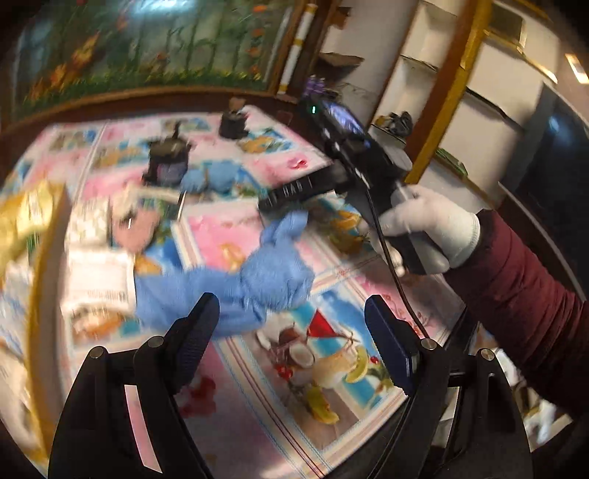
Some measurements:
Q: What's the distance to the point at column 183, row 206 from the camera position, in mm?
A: Around 252 mm.
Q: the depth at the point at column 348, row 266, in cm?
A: Around 26.6 cm.
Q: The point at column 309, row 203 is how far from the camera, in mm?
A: Around 345 mm.
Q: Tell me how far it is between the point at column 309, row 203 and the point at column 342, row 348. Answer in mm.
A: Around 223 mm.
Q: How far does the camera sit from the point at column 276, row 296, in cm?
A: Around 17.9 cm.
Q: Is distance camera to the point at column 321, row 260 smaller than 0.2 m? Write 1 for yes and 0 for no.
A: 0
